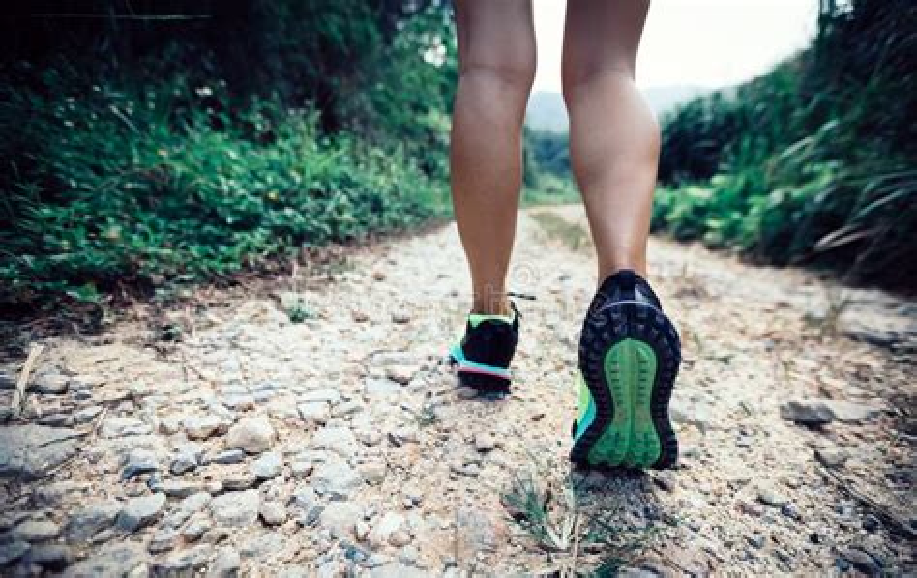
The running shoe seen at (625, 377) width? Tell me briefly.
Looks like 8.7 cm.
